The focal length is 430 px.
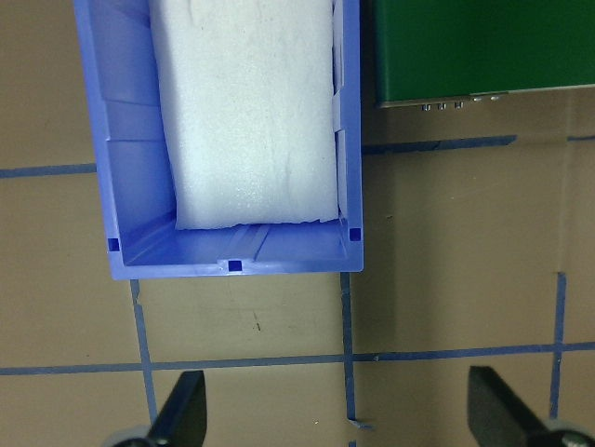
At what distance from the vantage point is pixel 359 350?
0.50 metres

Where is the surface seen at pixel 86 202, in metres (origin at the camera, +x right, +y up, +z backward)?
(-0.232, 0.025, -0.468)

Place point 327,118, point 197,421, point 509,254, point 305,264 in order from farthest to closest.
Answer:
point 509,254 → point 327,118 → point 305,264 → point 197,421

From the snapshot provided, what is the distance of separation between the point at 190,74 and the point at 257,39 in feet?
0.23

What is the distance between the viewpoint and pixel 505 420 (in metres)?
0.12

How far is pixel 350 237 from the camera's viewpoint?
332 millimetres

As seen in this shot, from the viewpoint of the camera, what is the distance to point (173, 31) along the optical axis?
1.304 feet

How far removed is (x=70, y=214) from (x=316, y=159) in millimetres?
278

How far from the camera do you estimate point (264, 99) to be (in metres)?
0.41

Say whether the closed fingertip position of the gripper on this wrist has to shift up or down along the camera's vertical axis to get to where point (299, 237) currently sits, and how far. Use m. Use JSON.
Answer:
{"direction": "up", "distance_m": 0.046}

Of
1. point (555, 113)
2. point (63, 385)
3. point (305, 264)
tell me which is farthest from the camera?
point (63, 385)

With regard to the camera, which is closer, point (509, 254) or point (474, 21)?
point (474, 21)

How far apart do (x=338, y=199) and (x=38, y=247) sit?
0.34 m

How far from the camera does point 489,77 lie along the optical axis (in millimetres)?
360

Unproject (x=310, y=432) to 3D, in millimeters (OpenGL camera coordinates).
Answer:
(13, -250, -521)

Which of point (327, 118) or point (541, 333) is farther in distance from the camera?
point (541, 333)

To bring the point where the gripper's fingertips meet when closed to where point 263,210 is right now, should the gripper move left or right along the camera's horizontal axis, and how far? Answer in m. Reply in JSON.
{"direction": "left", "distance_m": 0.049}

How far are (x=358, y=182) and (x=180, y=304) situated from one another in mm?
275

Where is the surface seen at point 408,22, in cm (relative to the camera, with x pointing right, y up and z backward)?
(8.9, 16.6, -35.5)

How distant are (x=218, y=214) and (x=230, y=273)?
0.11m

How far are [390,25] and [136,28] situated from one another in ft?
0.71

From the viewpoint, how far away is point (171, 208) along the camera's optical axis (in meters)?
0.43

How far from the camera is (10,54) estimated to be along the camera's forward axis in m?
0.44

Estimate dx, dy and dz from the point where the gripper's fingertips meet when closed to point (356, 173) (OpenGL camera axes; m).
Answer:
(0.029, 0.096, -0.160)

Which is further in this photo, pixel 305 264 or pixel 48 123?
pixel 48 123

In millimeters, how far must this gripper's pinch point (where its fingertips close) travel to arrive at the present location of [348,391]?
377

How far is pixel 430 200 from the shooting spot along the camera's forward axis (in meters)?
0.46
